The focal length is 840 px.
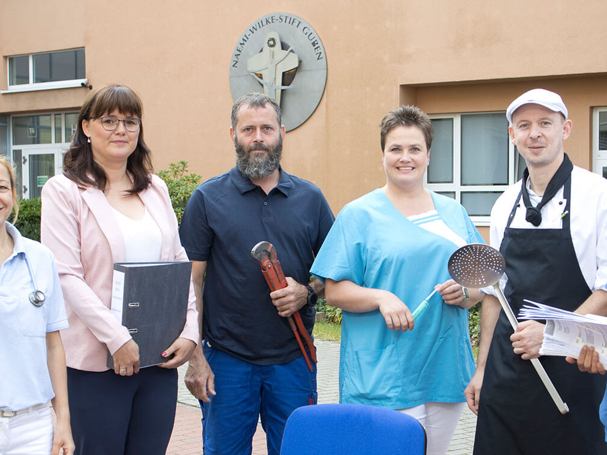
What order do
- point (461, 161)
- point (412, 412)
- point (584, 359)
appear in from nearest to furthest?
1. point (584, 359)
2. point (412, 412)
3. point (461, 161)

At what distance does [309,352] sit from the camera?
359 cm

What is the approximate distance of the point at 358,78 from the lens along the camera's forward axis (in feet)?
43.6

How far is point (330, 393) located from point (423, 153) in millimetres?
4101

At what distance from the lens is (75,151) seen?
3.29 metres

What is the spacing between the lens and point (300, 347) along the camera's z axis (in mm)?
3553

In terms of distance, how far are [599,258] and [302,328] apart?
129 cm

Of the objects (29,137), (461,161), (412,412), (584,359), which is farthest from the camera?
(29,137)

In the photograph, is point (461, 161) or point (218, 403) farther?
point (461, 161)

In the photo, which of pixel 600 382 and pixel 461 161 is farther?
pixel 461 161

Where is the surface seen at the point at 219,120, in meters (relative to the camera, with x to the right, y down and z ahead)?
(-1.47, -1.90, 14.97)

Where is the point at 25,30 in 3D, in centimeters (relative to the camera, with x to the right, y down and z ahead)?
(-585, -418, 1835)

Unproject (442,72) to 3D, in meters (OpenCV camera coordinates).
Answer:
(2.06, -2.31, 12.29)

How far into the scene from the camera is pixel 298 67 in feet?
45.8

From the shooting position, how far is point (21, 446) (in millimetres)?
2741

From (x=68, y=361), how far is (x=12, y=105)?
17079 millimetres

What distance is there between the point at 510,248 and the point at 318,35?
11173 millimetres

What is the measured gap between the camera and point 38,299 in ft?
9.11

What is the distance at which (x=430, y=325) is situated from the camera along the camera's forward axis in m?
3.09

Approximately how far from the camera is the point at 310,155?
549 inches

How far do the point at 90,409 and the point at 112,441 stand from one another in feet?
0.49

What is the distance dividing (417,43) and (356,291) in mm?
10017
